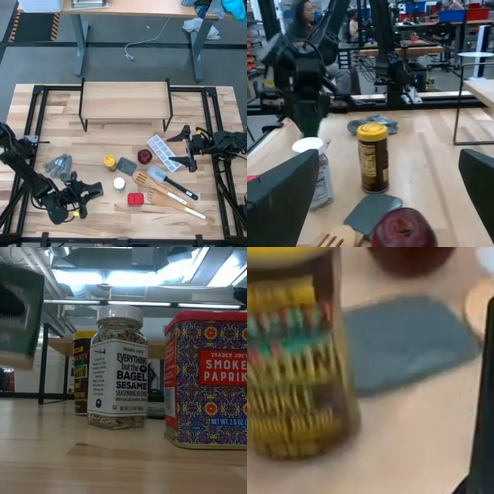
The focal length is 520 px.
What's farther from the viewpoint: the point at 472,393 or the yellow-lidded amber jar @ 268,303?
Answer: the point at 472,393
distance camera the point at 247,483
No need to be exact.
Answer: about 22 cm
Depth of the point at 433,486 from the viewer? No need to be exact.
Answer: about 22 cm
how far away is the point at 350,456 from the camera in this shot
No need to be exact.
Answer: about 23 cm
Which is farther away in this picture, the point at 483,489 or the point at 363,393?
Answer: the point at 363,393
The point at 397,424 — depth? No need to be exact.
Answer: about 24 cm
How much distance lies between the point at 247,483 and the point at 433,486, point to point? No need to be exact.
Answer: about 7 cm
